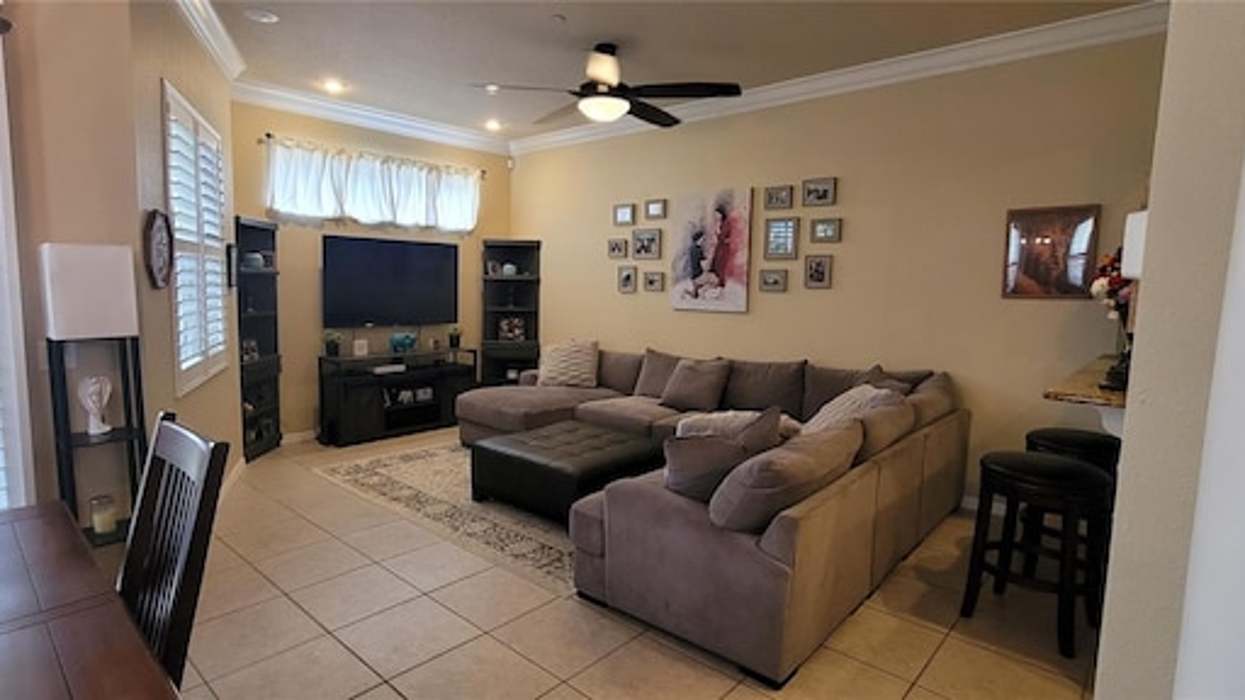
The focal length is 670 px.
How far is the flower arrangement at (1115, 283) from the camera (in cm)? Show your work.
Endpoints: (1103, 261), (1128, 332)
True size ≈ 31.5 cm
Size in pixels = √((1128 − 1103)² + (332 − 261)²) = 75 px
Distance from the camera = focal length × true size / size in pixels = 670 × 31.5 / 75 = 281.4 cm
